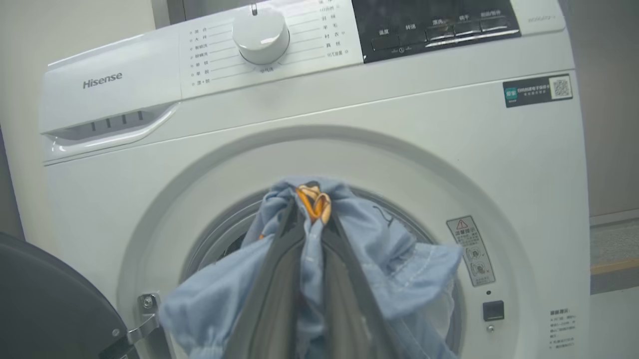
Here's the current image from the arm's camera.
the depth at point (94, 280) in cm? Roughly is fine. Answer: Roughly 28 centimetres
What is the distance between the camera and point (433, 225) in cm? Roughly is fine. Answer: Roughly 26 centimetres
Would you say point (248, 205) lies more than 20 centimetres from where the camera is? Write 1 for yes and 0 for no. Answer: 1
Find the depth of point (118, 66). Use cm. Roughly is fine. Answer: Roughly 27 centimetres
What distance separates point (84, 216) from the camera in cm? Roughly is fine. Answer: Roughly 27 centimetres
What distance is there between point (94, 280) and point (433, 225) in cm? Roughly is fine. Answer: Roughly 39 centimetres
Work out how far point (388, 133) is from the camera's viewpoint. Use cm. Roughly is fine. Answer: Roughly 24 centimetres
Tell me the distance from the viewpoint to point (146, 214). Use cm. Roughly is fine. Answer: Roughly 27 centimetres
